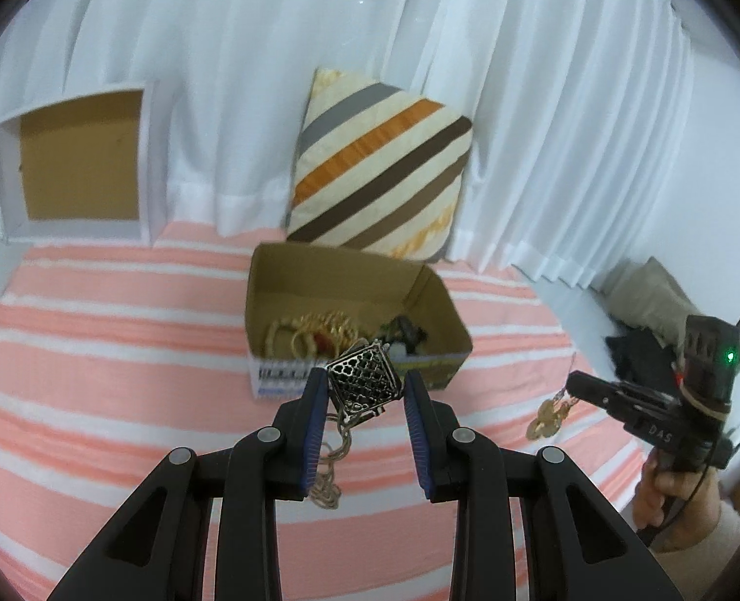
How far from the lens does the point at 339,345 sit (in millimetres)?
413

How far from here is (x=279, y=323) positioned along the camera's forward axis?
1.334ft

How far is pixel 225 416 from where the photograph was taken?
28.8 cm

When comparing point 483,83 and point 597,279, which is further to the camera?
point 597,279

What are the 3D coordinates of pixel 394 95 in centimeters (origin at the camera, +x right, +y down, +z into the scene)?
(5.3, -42.1, 51.6)

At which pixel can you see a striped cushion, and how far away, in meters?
(381, 164), 0.553 meters

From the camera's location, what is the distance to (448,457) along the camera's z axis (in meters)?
0.073

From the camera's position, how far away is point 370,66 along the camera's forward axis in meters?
0.492

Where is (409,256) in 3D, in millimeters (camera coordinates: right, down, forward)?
(93, -103, 694)

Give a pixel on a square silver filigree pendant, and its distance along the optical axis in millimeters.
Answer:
[364, 379], 114 millimeters

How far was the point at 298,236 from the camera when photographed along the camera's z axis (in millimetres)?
603

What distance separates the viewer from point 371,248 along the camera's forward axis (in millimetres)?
650

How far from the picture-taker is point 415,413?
0.095 metres

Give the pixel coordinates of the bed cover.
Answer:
[98,369]

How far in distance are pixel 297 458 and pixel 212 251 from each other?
538mm

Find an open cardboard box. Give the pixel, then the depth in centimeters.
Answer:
[352,276], 48.7 centimeters

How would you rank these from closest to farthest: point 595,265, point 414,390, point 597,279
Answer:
1. point 414,390
2. point 595,265
3. point 597,279

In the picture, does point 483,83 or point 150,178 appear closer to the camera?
point 150,178

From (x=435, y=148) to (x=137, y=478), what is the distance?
739 mm

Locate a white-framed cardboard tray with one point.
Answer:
(79, 159)

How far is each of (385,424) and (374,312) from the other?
21.1 centimetres

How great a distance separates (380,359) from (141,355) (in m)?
0.349
